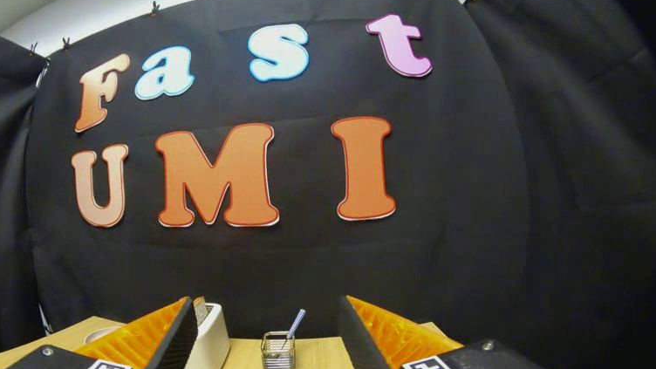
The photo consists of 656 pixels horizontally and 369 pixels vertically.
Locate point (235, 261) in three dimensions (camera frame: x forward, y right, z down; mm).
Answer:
(688, -234, 230)

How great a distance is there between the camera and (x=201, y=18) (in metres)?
0.805

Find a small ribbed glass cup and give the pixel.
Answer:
(277,355)

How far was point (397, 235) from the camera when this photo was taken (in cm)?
71.1

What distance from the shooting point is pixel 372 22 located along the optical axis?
80.7 centimetres

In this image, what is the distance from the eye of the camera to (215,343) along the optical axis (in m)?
0.498

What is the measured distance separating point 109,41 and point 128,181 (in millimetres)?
766

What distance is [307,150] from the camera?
723mm

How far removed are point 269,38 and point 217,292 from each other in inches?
34.81

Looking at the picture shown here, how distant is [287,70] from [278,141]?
257 mm

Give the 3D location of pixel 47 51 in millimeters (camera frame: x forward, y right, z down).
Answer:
(839, -1529, -924)

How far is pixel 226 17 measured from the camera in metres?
0.805

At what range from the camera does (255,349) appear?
594 mm

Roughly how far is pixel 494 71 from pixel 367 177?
64.7 centimetres

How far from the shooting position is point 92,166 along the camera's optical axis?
72.1 centimetres
